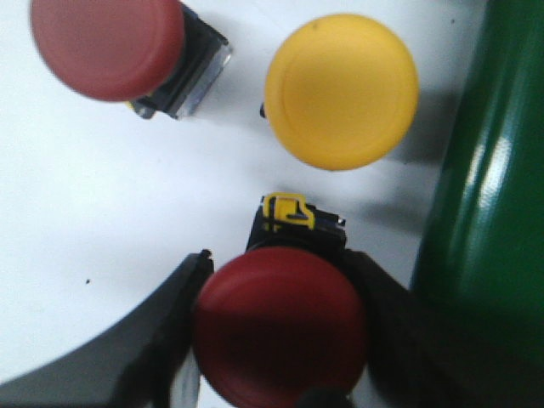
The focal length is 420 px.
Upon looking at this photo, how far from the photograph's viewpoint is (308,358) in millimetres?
91

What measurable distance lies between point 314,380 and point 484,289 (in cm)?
5.7

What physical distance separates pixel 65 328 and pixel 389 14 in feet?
0.670

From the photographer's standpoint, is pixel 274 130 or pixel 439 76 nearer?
pixel 274 130

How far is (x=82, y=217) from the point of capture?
0.192 meters

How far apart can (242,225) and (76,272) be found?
8.2 centimetres

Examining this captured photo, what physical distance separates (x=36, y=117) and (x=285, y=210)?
0.423 feet

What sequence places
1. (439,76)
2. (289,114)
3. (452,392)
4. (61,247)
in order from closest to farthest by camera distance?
(452,392)
(289,114)
(439,76)
(61,247)

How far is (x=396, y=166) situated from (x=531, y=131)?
7.3cm

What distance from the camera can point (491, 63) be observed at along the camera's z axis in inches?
4.31

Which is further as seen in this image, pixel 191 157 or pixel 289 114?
pixel 191 157

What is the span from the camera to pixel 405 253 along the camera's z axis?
186mm

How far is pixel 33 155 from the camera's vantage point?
0.620ft

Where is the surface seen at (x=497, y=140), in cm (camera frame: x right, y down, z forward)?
(5.9, -1.2, 11.0)

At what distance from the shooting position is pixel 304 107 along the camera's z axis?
10.5cm

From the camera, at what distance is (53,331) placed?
0.661 ft

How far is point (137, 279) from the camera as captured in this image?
0.195 metres

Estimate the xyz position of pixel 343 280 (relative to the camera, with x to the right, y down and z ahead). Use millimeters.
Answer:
(16, 22, 96)

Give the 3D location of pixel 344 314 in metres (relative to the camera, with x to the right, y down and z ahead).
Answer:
(0.016, 0.028, 0.092)

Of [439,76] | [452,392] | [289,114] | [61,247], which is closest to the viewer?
[452,392]

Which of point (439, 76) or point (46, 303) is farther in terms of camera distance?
point (46, 303)

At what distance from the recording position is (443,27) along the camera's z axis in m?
0.171

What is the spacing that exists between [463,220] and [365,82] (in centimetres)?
4.7
